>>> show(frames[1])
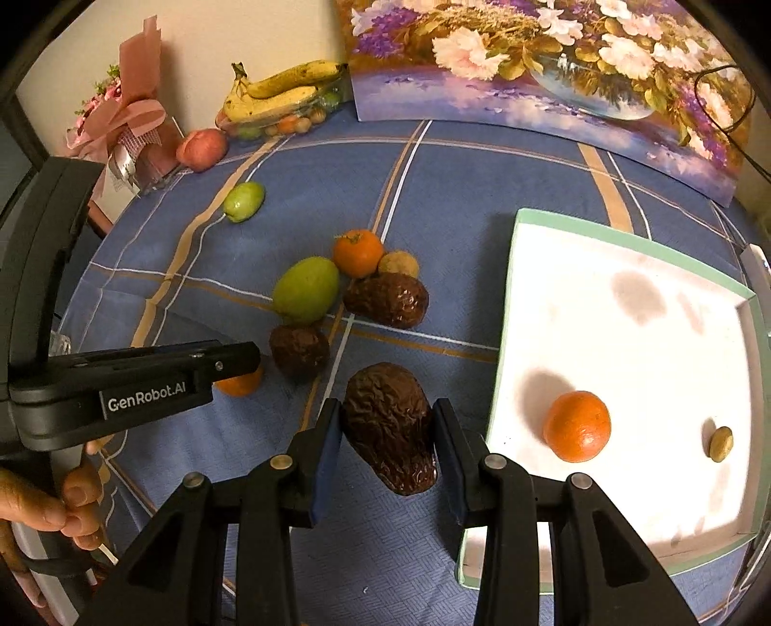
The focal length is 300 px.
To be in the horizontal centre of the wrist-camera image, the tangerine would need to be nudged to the left.
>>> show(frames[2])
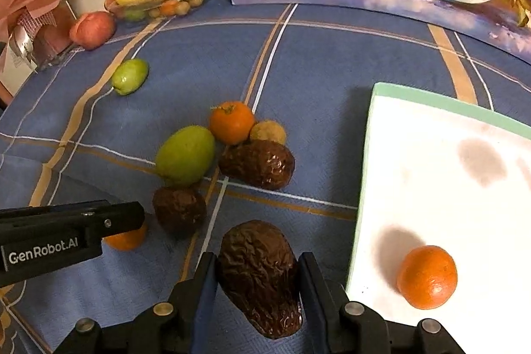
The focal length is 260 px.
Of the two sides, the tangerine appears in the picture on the right.
